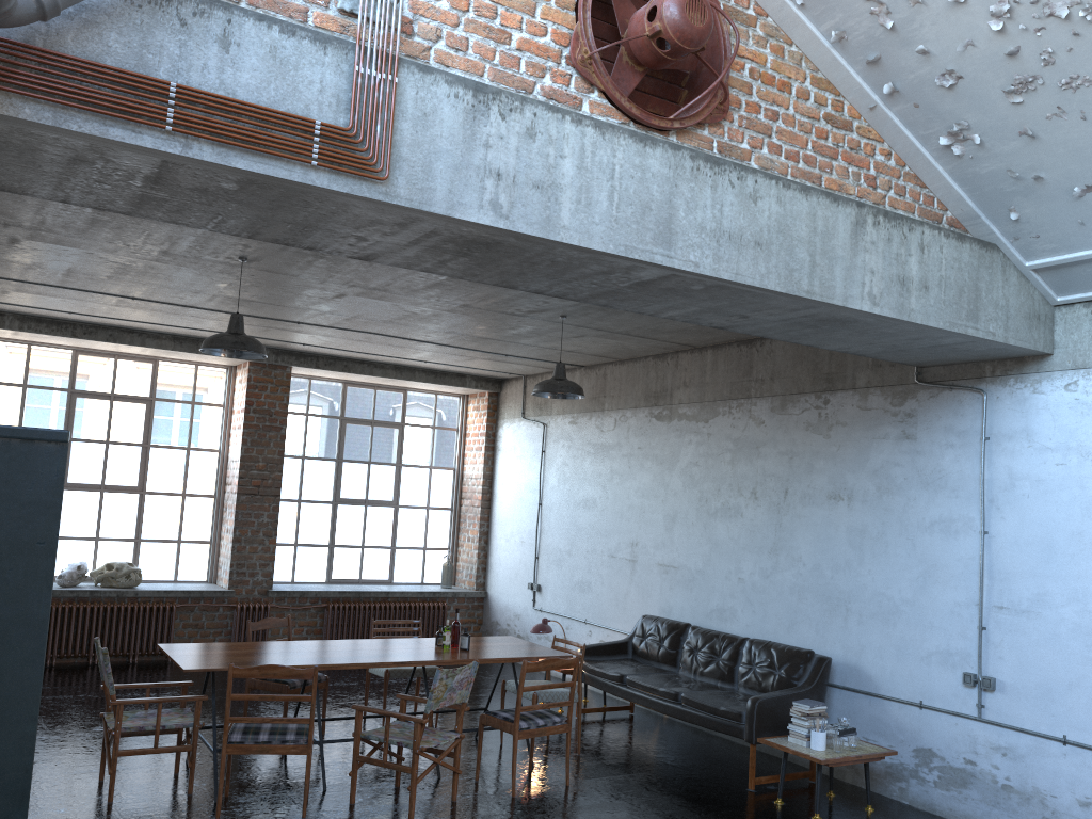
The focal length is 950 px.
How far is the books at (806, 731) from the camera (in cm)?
725.9
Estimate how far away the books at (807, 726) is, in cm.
726.1
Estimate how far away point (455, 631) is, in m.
7.938
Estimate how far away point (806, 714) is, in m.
7.253
